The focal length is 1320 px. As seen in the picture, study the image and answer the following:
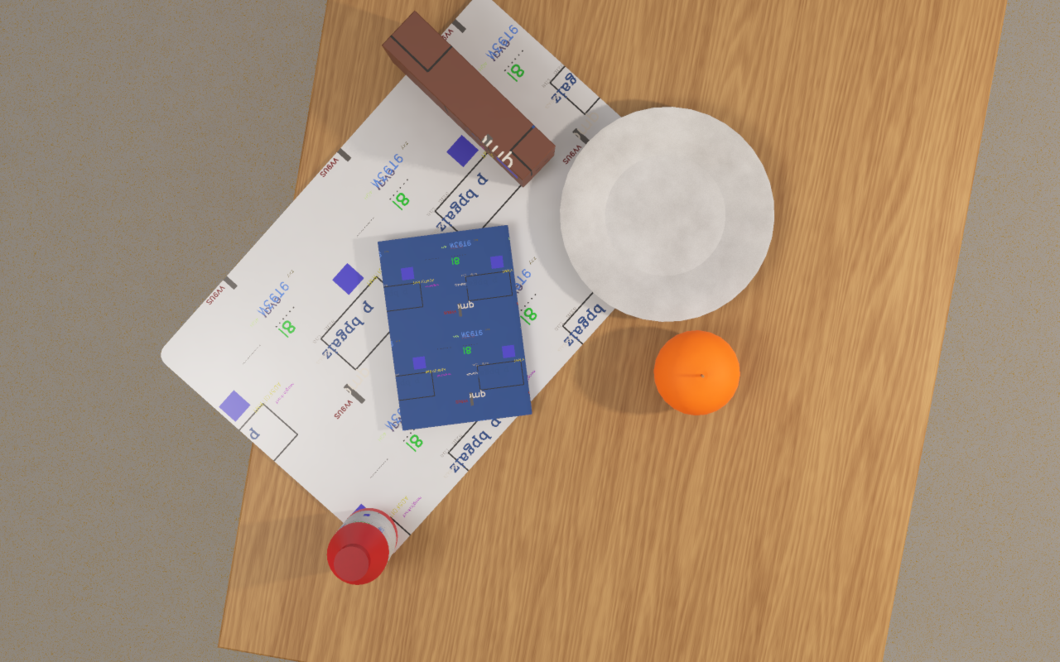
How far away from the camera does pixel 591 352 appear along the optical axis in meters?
1.254

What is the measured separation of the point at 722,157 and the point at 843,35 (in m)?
0.163

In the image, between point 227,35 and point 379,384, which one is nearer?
point 379,384

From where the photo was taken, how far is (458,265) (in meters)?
1.234

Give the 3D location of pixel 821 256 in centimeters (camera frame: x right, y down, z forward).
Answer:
(27.5, -7.1, 124.9)

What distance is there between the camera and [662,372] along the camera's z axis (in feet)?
3.928

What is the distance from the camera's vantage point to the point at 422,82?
1151 millimetres

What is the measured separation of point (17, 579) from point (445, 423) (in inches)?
38.53

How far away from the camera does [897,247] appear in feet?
4.097

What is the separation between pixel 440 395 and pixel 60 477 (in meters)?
0.902

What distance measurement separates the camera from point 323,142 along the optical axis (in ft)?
4.093

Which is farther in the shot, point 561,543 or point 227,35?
point 227,35

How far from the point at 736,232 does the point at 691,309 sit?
0.276 feet

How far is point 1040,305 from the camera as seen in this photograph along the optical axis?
1.887 metres

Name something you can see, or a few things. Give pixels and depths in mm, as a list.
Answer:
- plate (667, 214): 1242 mm
- box (469, 98): 1151 mm

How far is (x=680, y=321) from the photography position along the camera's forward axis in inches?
49.30

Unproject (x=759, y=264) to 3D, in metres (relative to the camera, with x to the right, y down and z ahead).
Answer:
(0.213, -0.062, 1.226)
